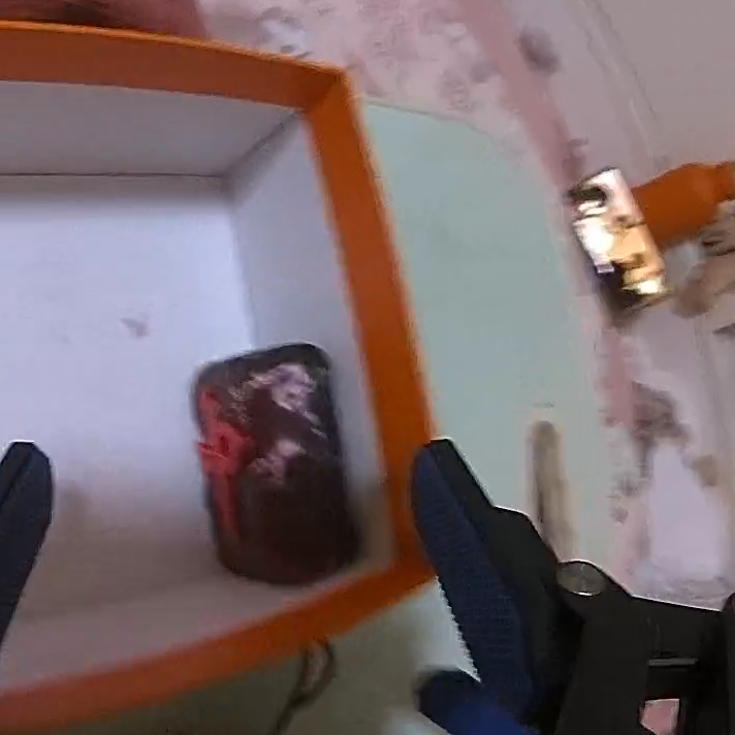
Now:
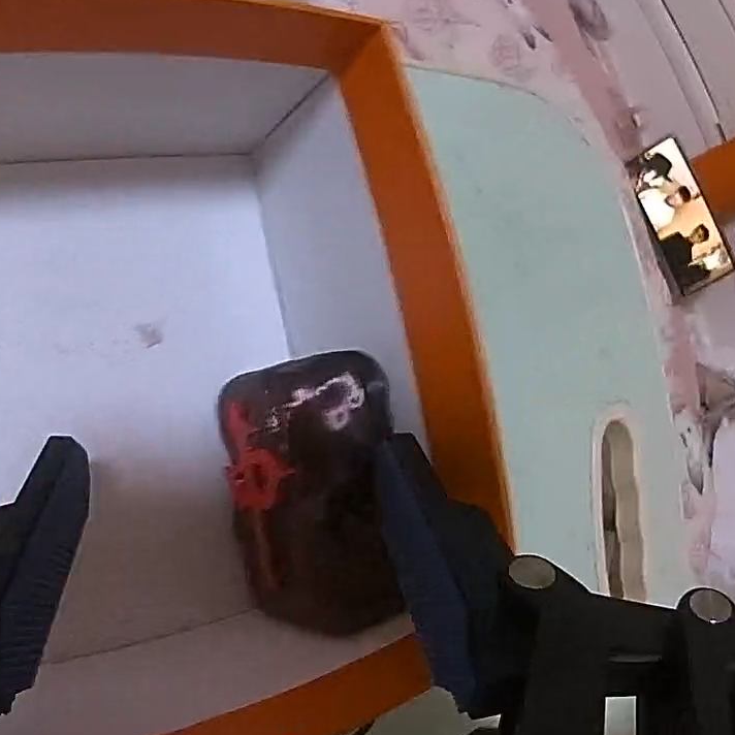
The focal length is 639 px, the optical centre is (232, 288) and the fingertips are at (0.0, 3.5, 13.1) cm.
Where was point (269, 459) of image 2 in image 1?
[232, 431]
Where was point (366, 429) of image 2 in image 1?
[317, 410]
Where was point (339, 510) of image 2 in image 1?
[294, 477]
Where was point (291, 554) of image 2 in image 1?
[250, 513]
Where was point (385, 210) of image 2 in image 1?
[342, 232]
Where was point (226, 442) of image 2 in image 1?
[197, 419]
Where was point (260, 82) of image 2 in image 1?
[235, 116]
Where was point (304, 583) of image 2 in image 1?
[260, 538]
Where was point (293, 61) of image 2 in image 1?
[265, 101]
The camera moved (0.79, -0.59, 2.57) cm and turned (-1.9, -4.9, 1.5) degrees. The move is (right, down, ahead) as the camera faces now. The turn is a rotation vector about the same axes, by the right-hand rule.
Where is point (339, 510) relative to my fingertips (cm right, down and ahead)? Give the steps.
In image 1: (294, 477)
Lens distortion: too large to triangulate
Estimated depth: about 11.4 cm
Right of the camera: about 2.0 cm
Down from the camera: about 4.2 cm
Offset = (right, down, depth) - fingertips = (2.0, 4.2, 11.4) - (0.0, 3.5, 13.1) = (2.0, 0.7, -1.7) cm
Between the fingers? maybe
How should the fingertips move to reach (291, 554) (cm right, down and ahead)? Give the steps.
In image 1: (250, 513)
Lens distortion: too large to triangulate
Estimated depth: about 11.6 cm
Right of the camera: about 1.1 cm
Down from the camera: about 5.2 cm
Offset = (right, down, depth) - fingertips = (1.1, 5.2, 11.6) - (0.0, 3.5, 13.1) = (1.1, 1.7, -1.5) cm
Between the fingers? maybe
